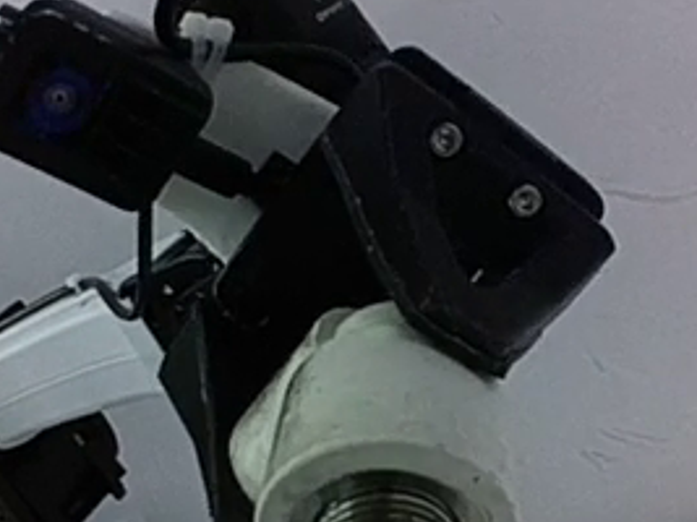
closest between pixel (x=251, y=452) and pixel (x=251, y=210): pixel (x=251, y=452)
estimated depth of pixel (x=43, y=95): 19.1cm
depth of pixel (x=351, y=66): 26.9cm
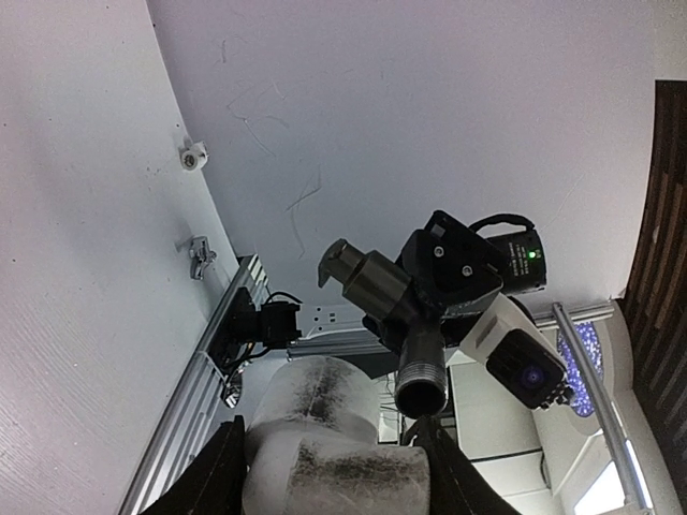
closest between pixel (x=429, y=59) and pixel (x=467, y=475): pixel (x=467, y=475)
estimated depth of pixel (x=310, y=418): 8.3cm
depth of pixel (x=246, y=362): 70.5cm
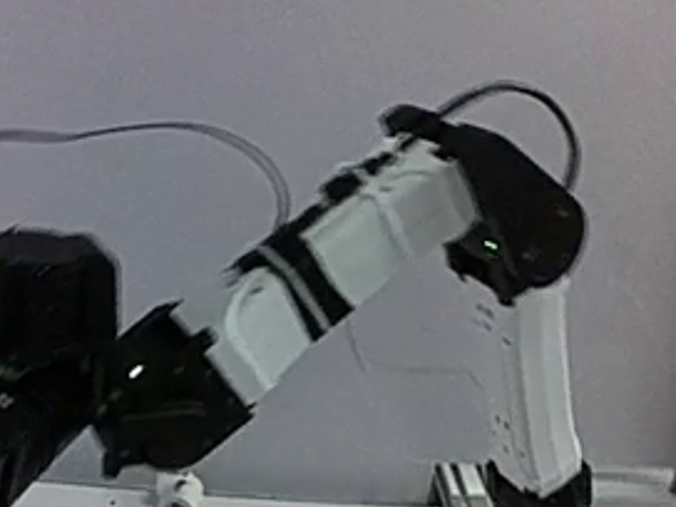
closest between pixel (x=577, y=55) and pixel (x=11, y=259): pixel (x=11, y=259)
estimated depth of pixel (x=170, y=85): 74.0cm
depth of pixel (x=3, y=359): 37.8cm
